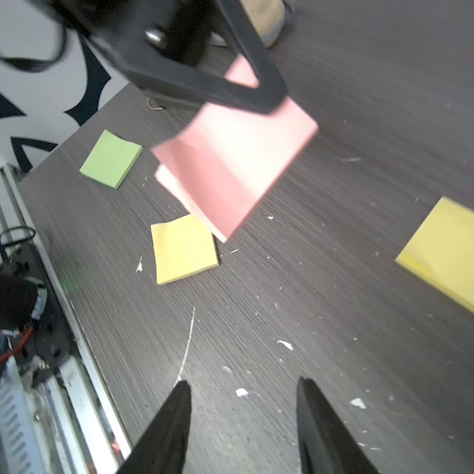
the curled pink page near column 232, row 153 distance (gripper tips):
10.2 centimetres
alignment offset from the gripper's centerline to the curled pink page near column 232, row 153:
1.0 centimetres left / 6.4 centimetres up
